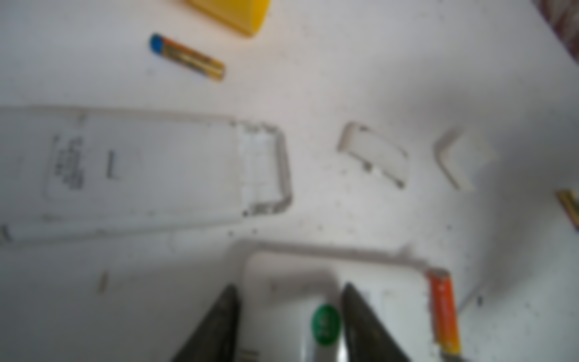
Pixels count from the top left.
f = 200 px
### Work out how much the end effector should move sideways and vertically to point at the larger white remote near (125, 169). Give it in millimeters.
70 millimeters left and 50 millimeters up.

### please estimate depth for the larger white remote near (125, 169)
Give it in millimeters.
89 millimeters.

